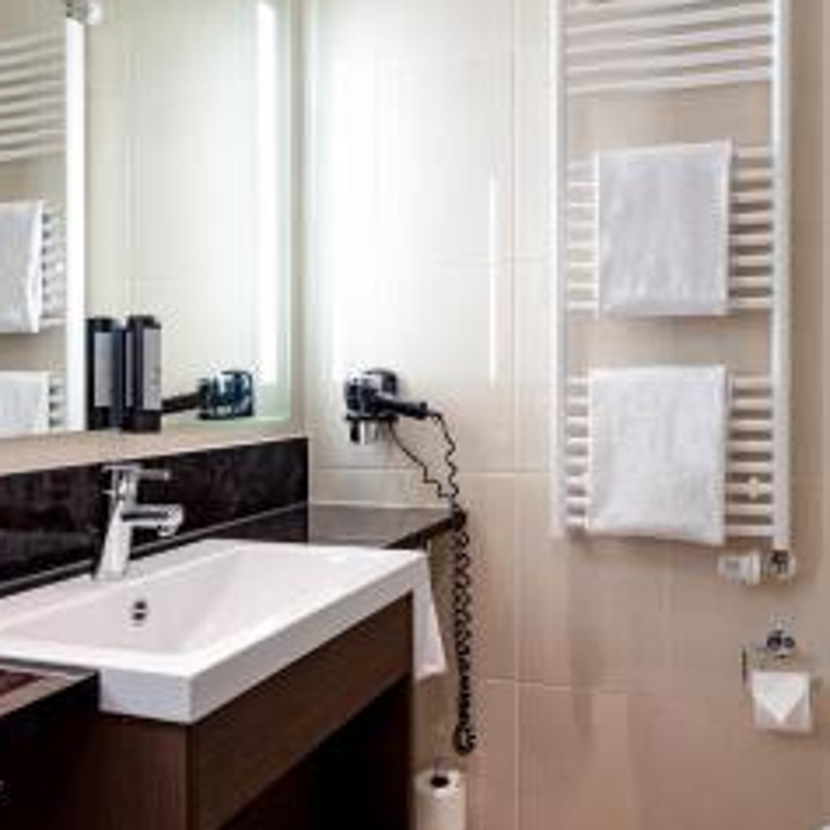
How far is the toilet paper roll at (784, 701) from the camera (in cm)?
161.9
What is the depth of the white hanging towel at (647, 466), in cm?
167.9
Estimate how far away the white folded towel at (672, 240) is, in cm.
166.0
